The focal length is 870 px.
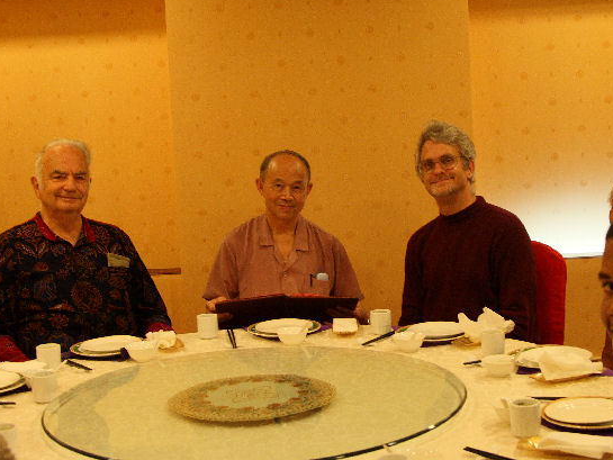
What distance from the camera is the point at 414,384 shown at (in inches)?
91.3

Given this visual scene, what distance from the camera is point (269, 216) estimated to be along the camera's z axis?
3877 mm

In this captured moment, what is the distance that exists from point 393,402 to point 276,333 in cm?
88

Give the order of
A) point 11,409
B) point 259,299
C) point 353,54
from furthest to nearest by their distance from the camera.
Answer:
1. point 353,54
2. point 259,299
3. point 11,409

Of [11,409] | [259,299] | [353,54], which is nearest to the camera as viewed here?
[11,409]

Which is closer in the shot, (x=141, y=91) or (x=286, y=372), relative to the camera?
(x=286, y=372)

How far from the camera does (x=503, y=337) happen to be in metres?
2.53

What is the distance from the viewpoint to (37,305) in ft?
11.0

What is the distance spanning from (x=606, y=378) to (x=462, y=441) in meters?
0.61

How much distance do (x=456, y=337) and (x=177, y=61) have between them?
8.66 feet

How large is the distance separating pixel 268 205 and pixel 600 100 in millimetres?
2248

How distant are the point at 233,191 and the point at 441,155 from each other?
1721 millimetres

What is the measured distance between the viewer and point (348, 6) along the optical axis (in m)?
4.67

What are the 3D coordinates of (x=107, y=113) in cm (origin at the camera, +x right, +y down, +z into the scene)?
(-120, -71, 527)

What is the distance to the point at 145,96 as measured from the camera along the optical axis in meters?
5.24

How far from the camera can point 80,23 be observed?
17.3ft

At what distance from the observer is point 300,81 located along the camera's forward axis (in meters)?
4.74

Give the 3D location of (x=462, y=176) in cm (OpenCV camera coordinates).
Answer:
(62, -21, 338)

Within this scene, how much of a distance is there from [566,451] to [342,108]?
3.20m

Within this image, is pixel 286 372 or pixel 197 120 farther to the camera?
pixel 197 120

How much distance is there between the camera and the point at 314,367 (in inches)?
101

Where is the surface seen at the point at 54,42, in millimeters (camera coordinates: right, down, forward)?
(-1528, -1144, 5296)

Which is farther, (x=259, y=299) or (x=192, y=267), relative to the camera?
(x=192, y=267)
